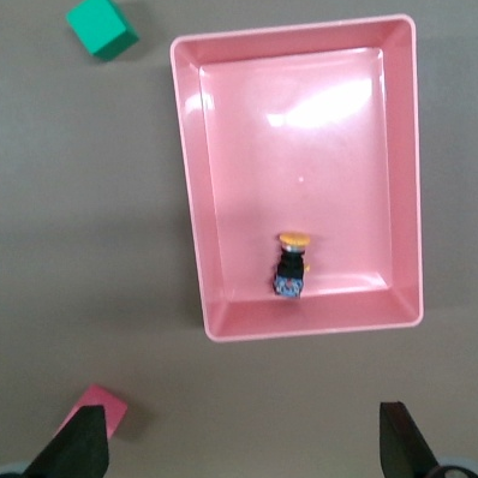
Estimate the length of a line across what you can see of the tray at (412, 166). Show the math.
Real span ≈ 32.6 cm
Edges: (291, 26), (321, 333)
Apparent span = √((321 − 291)² + (333 − 26)²) = 308 px
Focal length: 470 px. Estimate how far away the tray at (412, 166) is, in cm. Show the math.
Distance = focal length × real span ÷ apparent span = 470 × 32.6 ÷ 308 = 49.7 cm
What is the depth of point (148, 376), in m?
0.641
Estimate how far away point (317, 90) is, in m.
0.552
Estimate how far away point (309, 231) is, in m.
0.592
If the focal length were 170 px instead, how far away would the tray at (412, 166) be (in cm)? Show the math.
Distance = focal length × real span ÷ apparent span = 170 × 32.6 ÷ 308 = 18.0 cm
